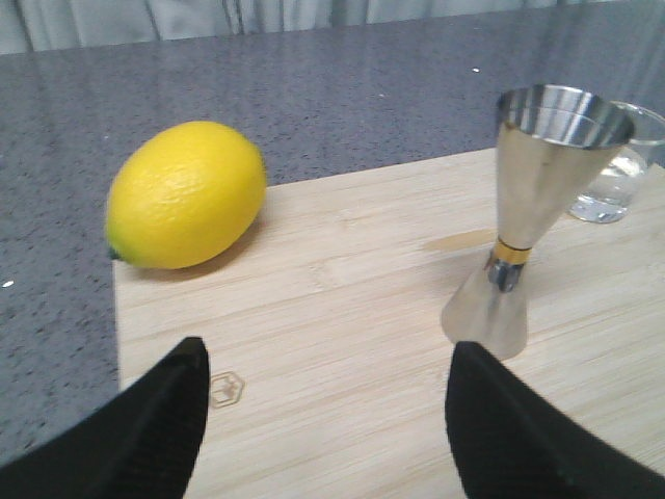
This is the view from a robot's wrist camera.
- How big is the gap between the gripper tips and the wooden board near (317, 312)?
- roughly 13.8 cm
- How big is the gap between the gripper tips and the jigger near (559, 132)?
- roughly 13.5 cm
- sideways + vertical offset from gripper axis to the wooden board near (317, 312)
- 0.6 cm to the left and 5.6 cm down
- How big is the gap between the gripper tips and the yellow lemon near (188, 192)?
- roughly 14.7 cm
